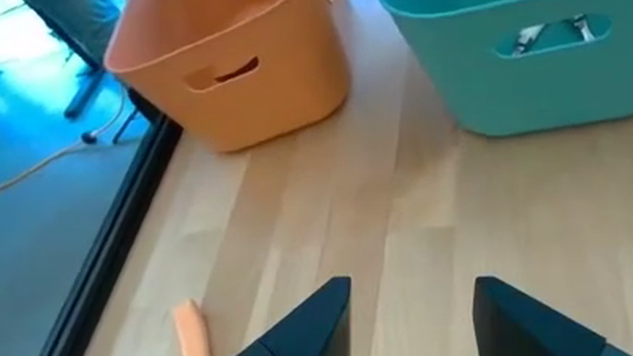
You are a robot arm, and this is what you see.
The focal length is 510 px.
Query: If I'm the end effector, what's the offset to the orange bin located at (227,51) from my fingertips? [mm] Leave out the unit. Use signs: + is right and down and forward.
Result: -111, -36, 294
